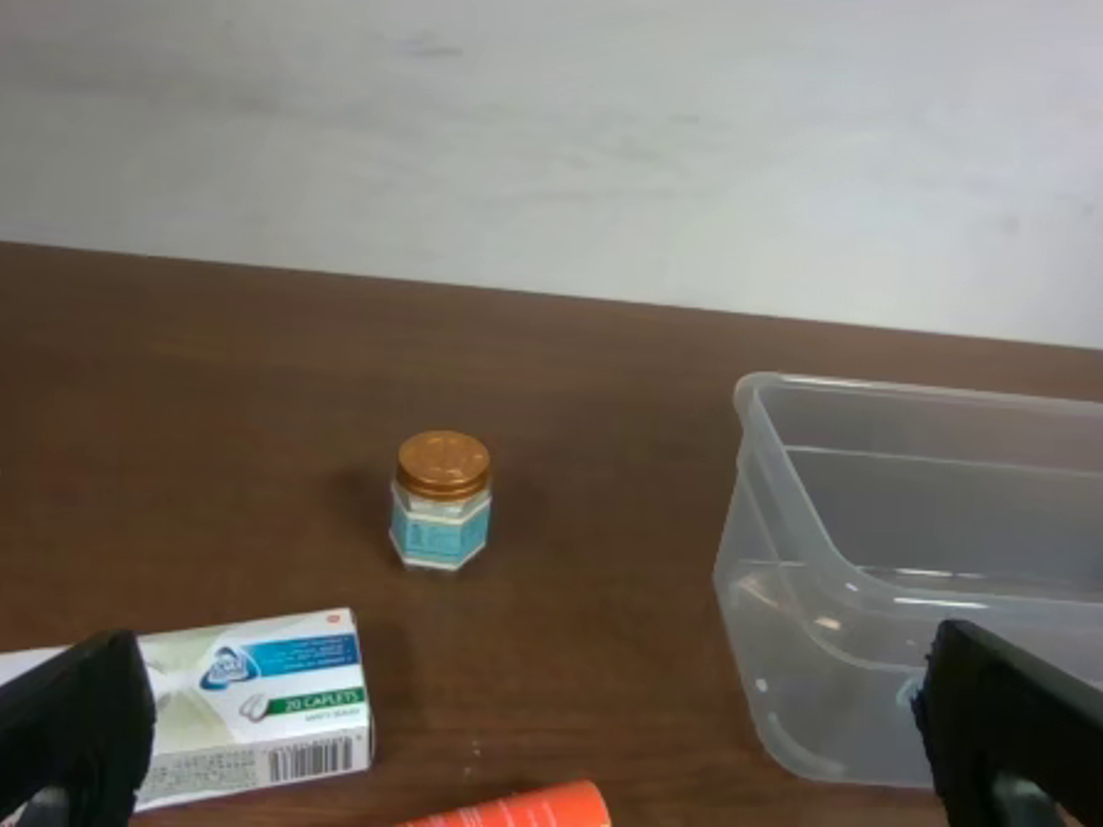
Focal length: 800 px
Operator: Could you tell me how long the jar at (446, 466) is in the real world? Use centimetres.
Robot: It's about 5.9 centimetres long.
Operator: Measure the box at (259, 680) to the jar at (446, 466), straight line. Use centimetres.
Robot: Just about 11.1 centimetres.
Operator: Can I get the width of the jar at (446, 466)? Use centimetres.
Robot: I'd put it at 3.9 centimetres.
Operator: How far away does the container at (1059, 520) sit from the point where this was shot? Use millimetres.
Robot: About 369 millimetres.
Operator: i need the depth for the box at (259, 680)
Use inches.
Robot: It's about 10.3 inches away.
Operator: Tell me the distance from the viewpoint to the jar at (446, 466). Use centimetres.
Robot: The depth is 33.6 centimetres.
